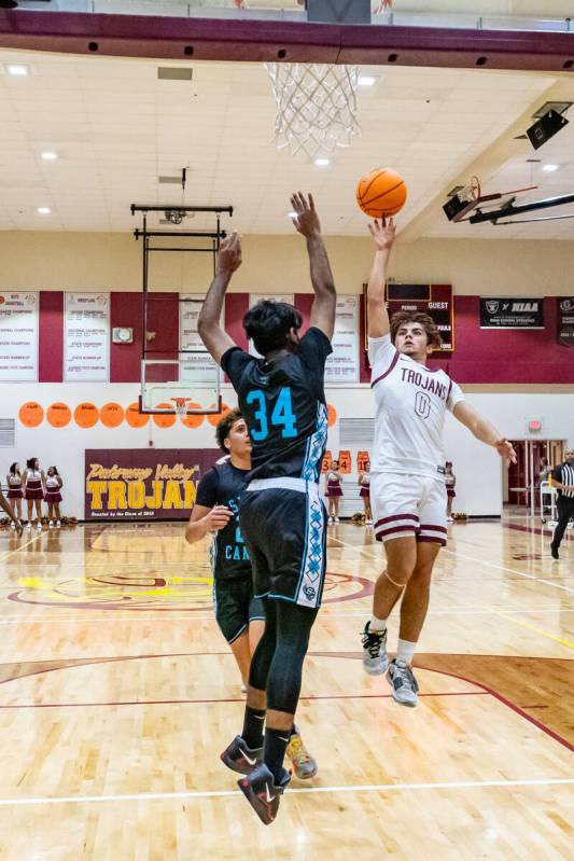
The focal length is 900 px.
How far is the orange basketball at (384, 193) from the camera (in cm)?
506.2
